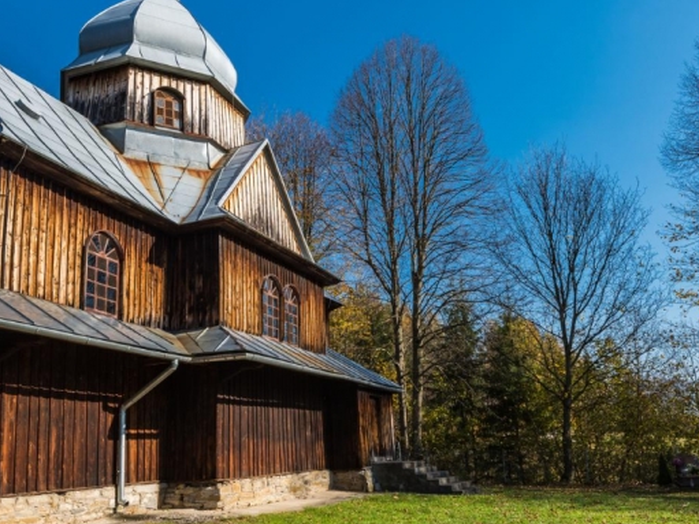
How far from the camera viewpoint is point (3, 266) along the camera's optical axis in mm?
11676

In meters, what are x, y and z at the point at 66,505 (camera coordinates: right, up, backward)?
(-4.76, -4.10, -11.77)

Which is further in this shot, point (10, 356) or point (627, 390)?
point (627, 390)

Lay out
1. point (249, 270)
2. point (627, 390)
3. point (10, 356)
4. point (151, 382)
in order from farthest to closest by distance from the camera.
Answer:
point (627, 390) → point (249, 270) → point (151, 382) → point (10, 356)

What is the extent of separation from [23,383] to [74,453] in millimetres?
1668

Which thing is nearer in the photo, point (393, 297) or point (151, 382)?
point (151, 382)

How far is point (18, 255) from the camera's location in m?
12.0

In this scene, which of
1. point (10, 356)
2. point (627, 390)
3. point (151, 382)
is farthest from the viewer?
point (627, 390)

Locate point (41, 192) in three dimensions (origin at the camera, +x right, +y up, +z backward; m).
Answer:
(-5.53, 1.24, -12.71)

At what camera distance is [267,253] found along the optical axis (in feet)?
59.5

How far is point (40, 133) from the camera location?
45.8 ft

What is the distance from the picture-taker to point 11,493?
35.4 feet

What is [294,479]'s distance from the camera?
16.9 meters

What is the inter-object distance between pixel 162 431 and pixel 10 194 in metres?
5.54

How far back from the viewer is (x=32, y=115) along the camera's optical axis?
1472 cm

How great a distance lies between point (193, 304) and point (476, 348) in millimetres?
14934

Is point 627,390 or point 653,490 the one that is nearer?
point 653,490

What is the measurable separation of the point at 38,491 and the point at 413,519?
622cm

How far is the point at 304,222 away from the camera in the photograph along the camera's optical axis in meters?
28.4

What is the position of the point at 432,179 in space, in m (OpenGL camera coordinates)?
(3.00, 2.94, -25.81)

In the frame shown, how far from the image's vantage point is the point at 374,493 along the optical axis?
60.0 ft

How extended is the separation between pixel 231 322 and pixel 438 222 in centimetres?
1172

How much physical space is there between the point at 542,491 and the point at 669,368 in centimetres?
903
